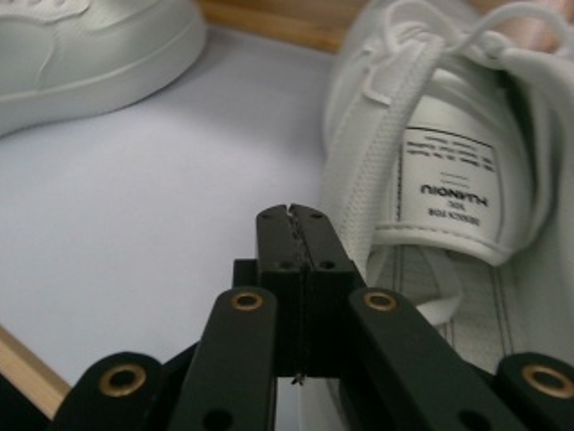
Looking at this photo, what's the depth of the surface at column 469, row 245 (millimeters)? 151
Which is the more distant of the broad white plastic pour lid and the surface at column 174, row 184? Can't see any broad white plastic pour lid
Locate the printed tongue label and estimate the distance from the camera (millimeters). column 449, row 189, 156 millimeters
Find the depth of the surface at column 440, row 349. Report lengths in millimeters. 63
